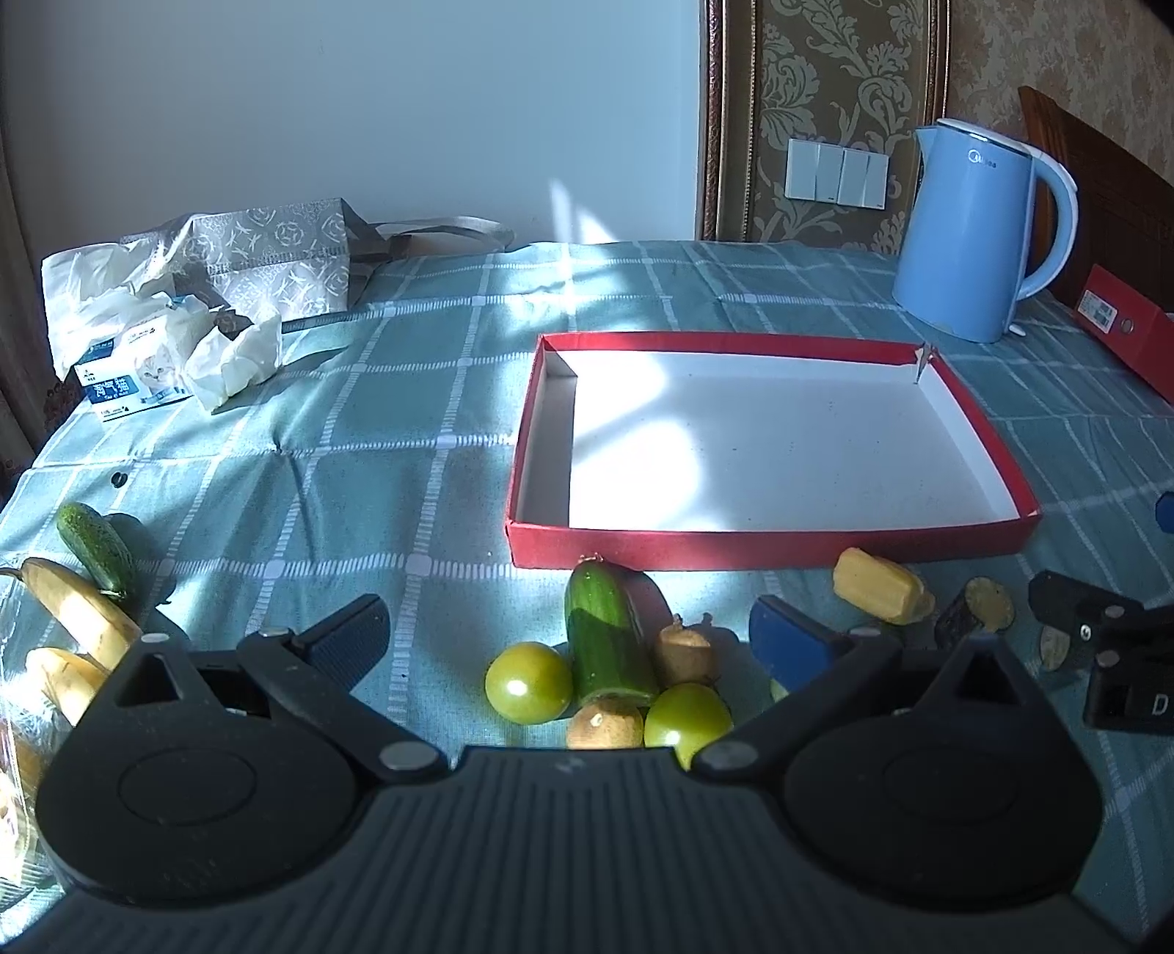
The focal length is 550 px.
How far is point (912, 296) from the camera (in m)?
0.500
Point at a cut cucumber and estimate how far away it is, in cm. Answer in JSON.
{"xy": [607, 637], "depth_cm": 20.8}
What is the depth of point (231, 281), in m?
0.469
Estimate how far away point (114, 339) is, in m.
0.368
